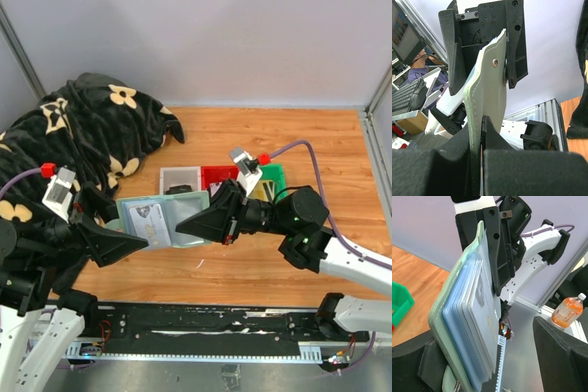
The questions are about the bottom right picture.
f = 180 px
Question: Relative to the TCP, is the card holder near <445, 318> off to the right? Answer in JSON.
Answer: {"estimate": false}

